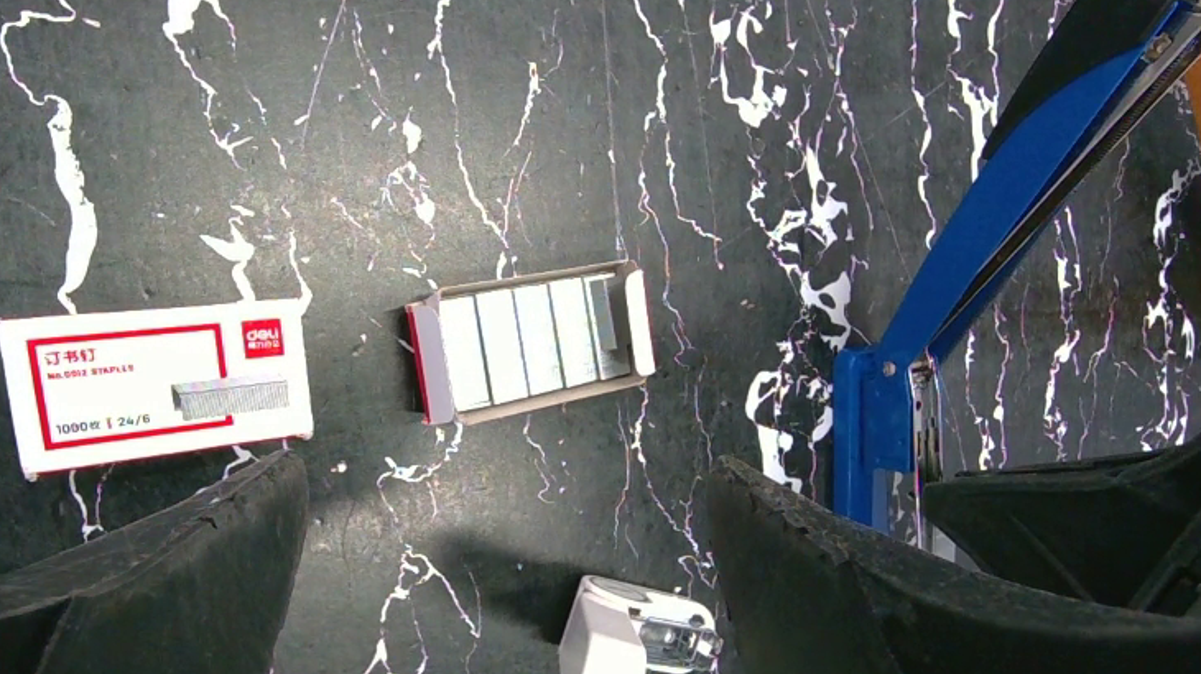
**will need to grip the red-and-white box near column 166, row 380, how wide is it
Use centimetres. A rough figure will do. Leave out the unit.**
4

